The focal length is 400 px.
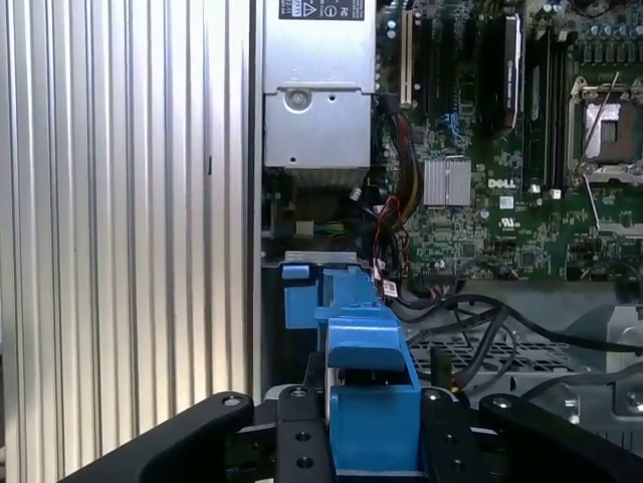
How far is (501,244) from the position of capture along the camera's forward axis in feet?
1.25

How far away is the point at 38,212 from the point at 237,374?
26.3cm

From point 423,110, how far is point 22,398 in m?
0.50

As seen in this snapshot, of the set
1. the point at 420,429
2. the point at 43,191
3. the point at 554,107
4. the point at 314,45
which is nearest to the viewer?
the point at 420,429

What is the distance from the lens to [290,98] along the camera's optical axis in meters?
0.23

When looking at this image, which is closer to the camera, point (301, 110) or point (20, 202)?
point (301, 110)

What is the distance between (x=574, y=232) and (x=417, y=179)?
18.5cm

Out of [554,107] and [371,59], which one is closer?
[371,59]

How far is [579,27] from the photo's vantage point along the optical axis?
0.37 metres

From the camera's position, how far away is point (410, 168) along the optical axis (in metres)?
0.31

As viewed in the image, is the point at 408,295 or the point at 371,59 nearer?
the point at 371,59

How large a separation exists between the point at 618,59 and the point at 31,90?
573 mm

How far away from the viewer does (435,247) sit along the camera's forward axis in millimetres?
381

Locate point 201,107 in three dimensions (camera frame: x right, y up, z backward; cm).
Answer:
(-12.0, 14.1, -40.0)

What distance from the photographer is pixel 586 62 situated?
371 mm

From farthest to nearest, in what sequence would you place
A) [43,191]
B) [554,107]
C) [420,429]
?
[43,191] → [554,107] → [420,429]

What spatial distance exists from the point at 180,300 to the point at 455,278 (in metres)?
0.27

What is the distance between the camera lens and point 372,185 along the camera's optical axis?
0.37m

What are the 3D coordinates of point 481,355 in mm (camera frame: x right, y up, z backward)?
(85, -57, -209)

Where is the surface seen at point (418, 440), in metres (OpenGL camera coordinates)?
(0.024, -0.046, -0.095)

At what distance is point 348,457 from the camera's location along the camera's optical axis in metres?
0.10

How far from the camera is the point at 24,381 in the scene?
0.41 meters

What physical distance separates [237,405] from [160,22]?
0.42 metres
